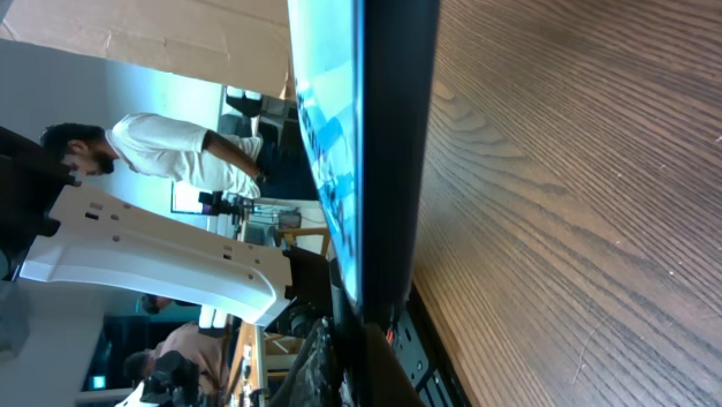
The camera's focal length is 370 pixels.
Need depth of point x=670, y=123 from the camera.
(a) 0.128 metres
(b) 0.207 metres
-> b
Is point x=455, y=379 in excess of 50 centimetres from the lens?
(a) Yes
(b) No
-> b
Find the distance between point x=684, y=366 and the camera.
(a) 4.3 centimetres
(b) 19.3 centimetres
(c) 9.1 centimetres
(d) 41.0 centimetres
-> b
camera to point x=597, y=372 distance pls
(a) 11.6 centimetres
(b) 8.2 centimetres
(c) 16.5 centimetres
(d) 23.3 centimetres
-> d
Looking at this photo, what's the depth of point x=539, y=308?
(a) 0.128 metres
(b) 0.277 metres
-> b
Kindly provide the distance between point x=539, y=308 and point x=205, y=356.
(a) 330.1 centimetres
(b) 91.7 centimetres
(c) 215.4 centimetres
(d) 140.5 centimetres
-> c
